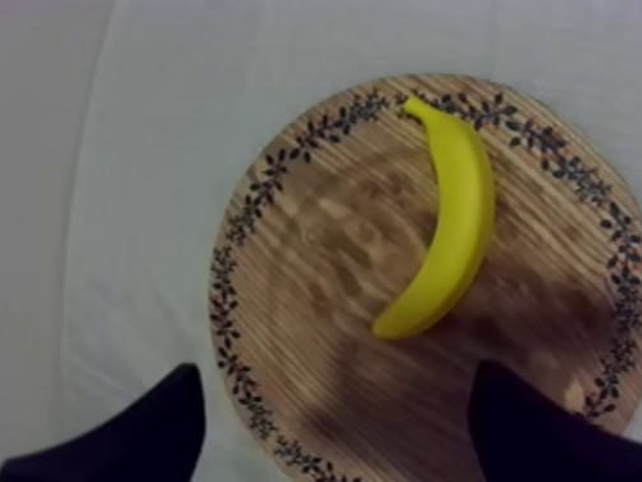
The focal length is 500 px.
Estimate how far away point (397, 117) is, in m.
0.336
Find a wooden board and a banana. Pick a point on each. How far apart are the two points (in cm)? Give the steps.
Wooden board: pixel (319, 257), depth ≈ 36.6 cm
Banana: pixel (447, 224), depth ≈ 29.3 cm
Offset in the image plane ≈ 8.1 cm
Depth offset = 36.6 - 29.3 = 7.3 cm
Distance = √(offset in the image plane² + depth offset²) = √(8.1² + 7.3²) = 10.9 cm
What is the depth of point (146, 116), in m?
0.450
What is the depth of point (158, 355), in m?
0.459
